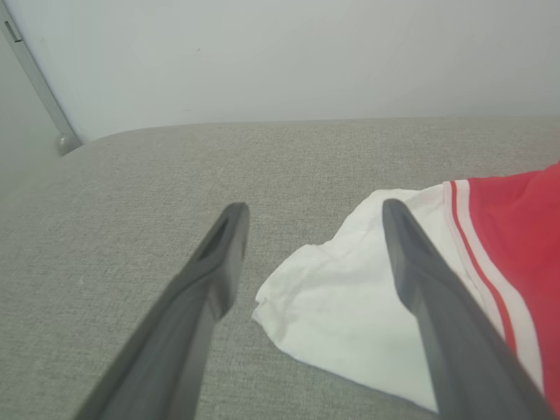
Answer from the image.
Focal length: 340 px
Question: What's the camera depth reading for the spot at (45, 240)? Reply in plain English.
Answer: Looks like 292 millimetres.

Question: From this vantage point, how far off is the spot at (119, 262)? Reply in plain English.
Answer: It's about 252 millimetres away.

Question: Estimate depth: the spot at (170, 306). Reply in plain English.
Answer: Estimated at 75 millimetres.

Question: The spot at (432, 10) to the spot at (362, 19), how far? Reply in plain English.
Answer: Looks like 106 millimetres.

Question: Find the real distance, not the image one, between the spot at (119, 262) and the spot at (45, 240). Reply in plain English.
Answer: 85 millimetres

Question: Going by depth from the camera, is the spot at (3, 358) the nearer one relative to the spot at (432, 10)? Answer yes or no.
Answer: Yes.

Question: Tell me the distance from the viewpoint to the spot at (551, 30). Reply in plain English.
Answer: I'd estimate 424 millimetres.

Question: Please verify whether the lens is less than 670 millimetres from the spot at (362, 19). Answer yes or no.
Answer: Yes.

